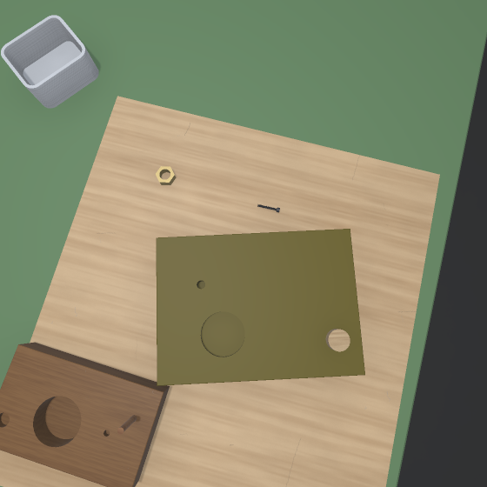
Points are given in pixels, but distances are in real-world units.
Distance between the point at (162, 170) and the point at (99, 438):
23.8 centimeters
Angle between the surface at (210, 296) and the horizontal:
0°
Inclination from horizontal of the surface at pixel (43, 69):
0°
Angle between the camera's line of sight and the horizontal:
79°
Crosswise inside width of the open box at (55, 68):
5.1 centimeters
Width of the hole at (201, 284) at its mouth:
0.7 centimeters
